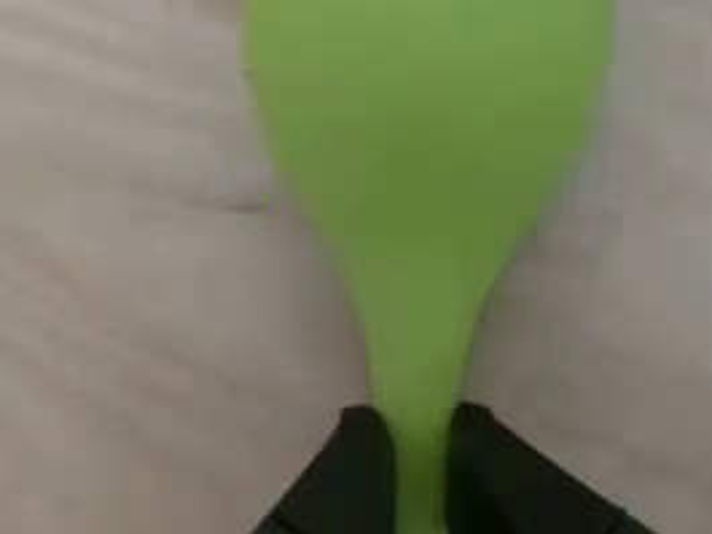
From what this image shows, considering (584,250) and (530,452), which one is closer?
(530,452)

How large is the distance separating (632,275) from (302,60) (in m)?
0.05

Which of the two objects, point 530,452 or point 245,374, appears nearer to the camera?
point 530,452

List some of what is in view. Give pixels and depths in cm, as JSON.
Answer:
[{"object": "green spoon", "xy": [428, 52], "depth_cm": 10.5}]

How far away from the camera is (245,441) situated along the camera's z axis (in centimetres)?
12.1

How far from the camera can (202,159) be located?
0.12m

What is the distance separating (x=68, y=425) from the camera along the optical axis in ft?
0.40

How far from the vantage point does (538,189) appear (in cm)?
10.8

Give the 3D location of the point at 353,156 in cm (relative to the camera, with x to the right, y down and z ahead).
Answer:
(0.0, -1.3, 10.7)

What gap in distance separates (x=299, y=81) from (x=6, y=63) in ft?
0.15

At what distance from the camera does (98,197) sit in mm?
121

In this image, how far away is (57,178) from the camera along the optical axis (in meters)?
0.12

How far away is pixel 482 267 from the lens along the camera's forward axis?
10.9 cm

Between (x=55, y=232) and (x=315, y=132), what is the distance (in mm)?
41

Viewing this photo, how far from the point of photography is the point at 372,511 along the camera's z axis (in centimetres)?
7.5

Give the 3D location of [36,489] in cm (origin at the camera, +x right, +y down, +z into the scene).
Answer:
(-4.6, 3.2, 12.2)

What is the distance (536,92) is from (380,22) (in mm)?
20
